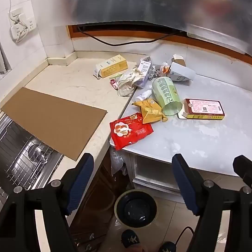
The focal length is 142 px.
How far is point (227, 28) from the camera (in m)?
0.311
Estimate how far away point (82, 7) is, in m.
0.392
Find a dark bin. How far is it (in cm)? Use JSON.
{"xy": [136, 209], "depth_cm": 78.0}
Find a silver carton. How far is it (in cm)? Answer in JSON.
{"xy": [181, 72], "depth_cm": 43.4}
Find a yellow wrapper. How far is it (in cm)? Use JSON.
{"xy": [150, 110], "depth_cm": 36.3}
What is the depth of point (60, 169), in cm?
29.5
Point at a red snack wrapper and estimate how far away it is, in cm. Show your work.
Pixel: (130, 131)
Opposite edges: (111, 138), (143, 123)
Size in pixels = √((143 − 111)² + (138 − 123)²) = 35 px
True size ≈ 8.9 cm
Distance = focal length × true size ÷ size in pixels = 142 × 8.9 ÷ 35 = 36.1 cm
